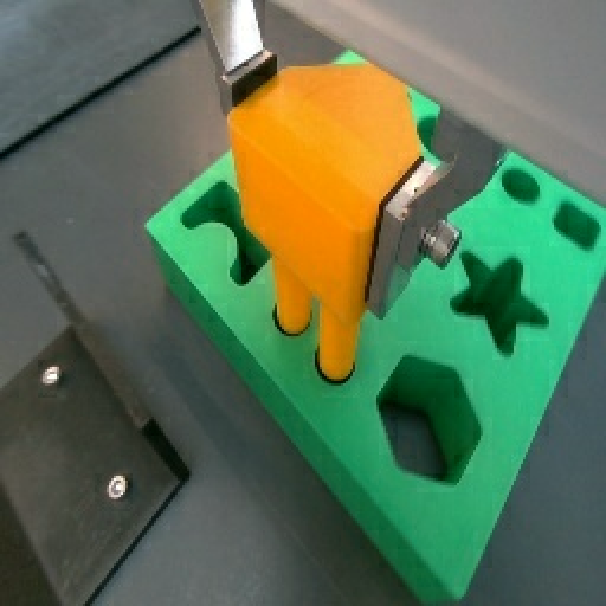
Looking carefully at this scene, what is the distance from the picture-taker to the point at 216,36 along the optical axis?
0.396 feet

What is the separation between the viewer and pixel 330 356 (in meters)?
0.175

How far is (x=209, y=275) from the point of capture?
0.709 ft

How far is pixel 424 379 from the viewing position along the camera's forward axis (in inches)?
8.26

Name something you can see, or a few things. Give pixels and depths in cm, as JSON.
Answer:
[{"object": "green board", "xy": [297, 415], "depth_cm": 18.8}]

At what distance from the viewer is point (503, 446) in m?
0.177

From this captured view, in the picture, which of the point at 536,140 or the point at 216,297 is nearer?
the point at 536,140

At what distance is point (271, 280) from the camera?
0.216 metres

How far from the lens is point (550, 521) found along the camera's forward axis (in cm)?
21.0

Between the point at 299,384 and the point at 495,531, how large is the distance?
0.131 metres

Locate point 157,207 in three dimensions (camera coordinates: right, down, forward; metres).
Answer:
(-0.115, -0.059, 0.304)

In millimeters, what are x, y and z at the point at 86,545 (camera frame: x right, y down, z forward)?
(-112, 97, 195)

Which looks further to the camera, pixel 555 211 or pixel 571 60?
pixel 555 211

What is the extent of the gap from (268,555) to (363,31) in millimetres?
194

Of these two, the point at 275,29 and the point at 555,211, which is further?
the point at 275,29

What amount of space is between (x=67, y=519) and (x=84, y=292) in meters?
0.121

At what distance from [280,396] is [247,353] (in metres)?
0.025

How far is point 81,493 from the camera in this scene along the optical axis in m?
0.206
